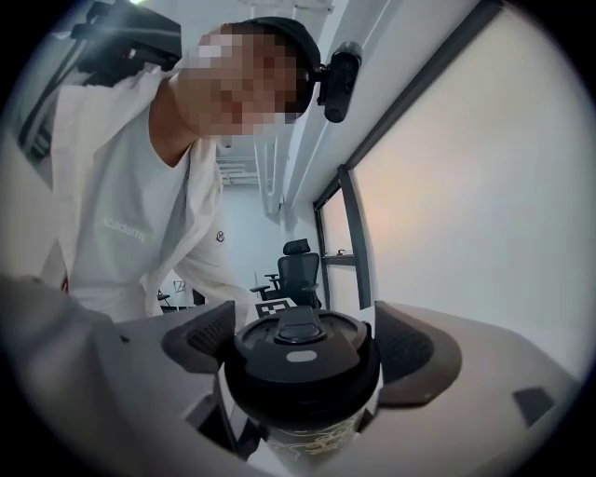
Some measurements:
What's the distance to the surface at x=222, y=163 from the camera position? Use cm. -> Depth: 261.5 cm.
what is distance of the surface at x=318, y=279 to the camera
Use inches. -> It's about 80.8 in away.
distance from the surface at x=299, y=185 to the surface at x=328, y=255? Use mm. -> It's about 1097 mm.
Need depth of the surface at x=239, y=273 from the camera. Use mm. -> Looks like 2951 mm.
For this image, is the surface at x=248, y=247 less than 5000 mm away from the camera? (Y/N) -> Y.
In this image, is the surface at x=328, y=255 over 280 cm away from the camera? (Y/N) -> N.
